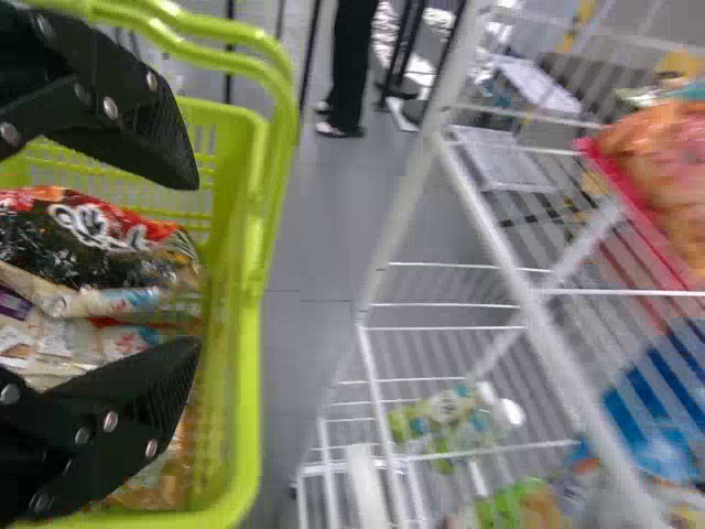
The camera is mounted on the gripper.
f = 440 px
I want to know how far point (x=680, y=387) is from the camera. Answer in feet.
1.1 feet.
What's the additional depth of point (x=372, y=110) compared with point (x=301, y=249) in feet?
3.0 feet.
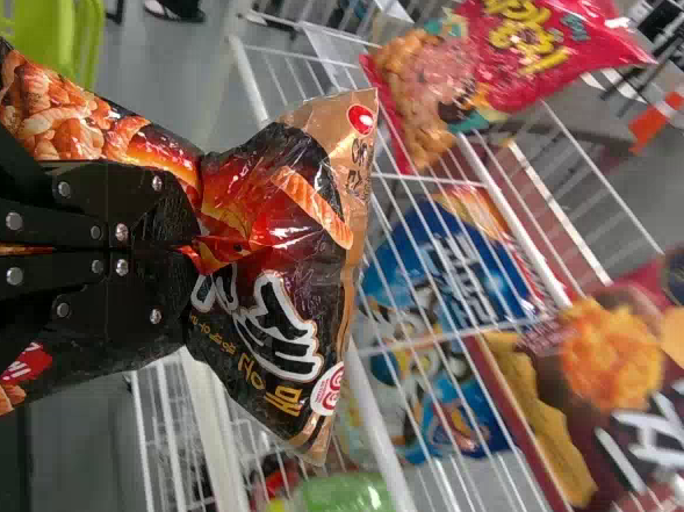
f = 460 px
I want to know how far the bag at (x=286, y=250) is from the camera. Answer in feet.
0.5 feet.
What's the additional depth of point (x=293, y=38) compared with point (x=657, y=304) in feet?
7.0 feet.
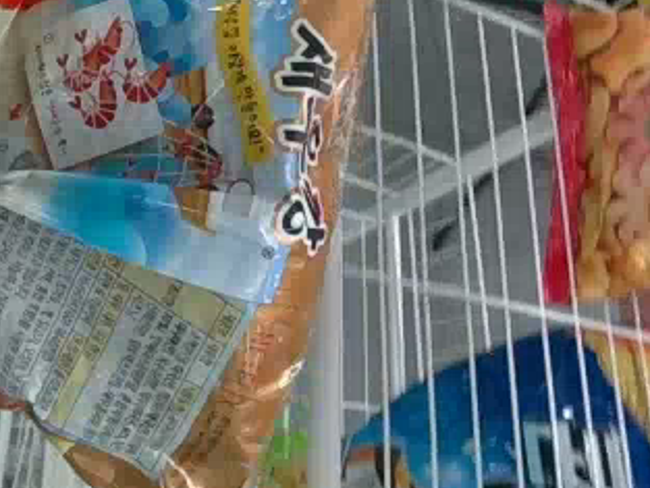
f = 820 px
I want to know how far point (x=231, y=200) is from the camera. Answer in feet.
0.6 feet.
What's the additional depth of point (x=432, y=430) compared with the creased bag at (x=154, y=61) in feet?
1.0 feet.
